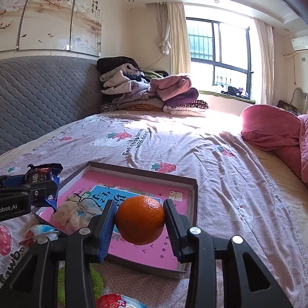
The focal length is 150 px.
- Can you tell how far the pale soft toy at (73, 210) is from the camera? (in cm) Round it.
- 20 centimetres
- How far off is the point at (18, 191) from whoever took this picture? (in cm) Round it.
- 9 centimetres
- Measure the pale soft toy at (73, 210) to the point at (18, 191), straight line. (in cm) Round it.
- 13 centimetres
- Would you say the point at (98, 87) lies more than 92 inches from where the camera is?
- no
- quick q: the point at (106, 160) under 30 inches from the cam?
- yes
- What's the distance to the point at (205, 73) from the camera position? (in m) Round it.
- 2.81 metres
